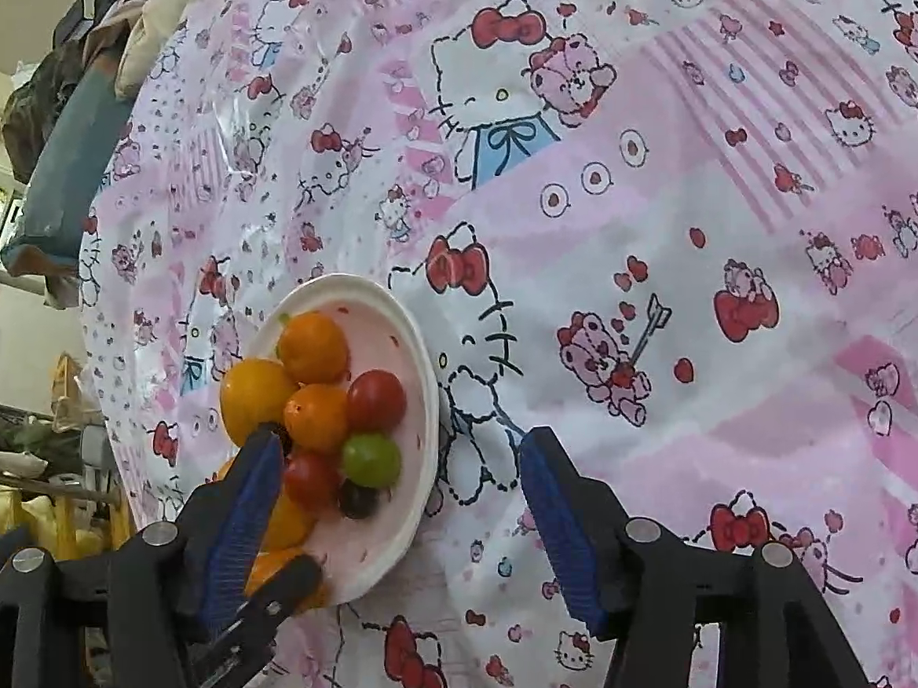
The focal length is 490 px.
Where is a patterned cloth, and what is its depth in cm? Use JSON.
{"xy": [675, 106], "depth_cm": 17.0}
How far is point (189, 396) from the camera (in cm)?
38.6
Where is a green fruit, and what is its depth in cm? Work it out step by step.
Pixel: (370, 457)
Edge pixels: (341, 461), (400, 461)
Apparent size = 400 - 341 = 59 px
Real size: about 3.1 cm
Distance from the camera = focal length * real size / apparent size = 490 * 3.1 / 59 = 25.7 cm
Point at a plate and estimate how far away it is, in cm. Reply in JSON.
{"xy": [356, 553], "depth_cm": 24.6}
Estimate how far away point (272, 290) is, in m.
0.346
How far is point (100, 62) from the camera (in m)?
0.710
